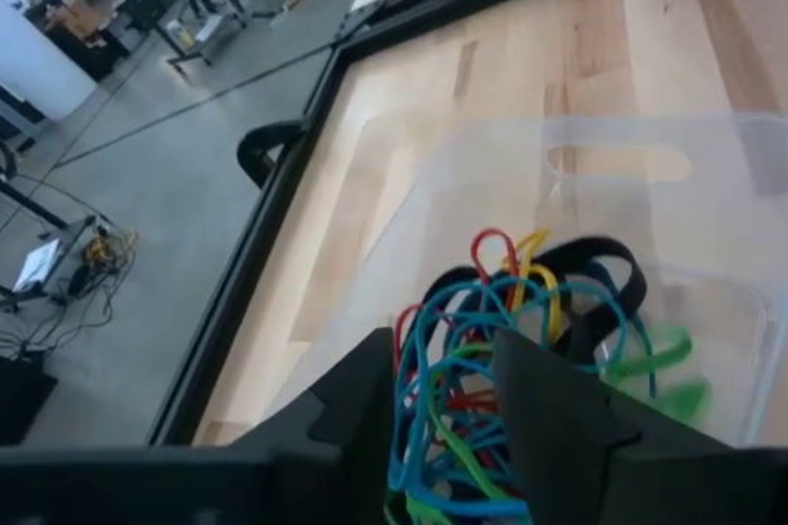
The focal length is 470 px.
* **gripper translation to the bin at x=749, y=190:** Right 15 cm, up 1 cm and forward 12 cm
